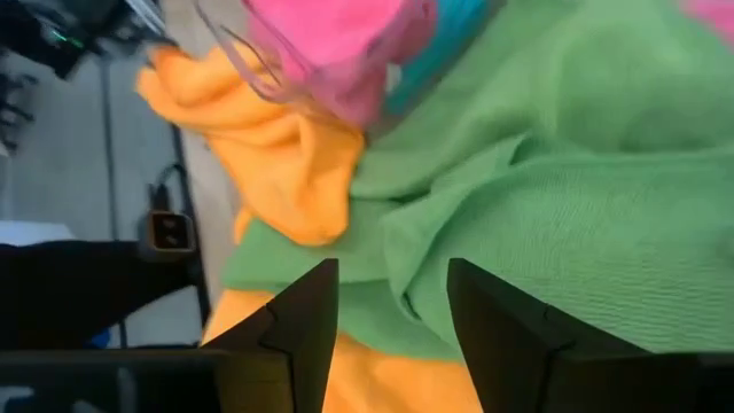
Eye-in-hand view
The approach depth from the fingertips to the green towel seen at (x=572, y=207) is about 8.6cm.
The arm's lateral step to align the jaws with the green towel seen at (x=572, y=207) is 9.9cm to the right.
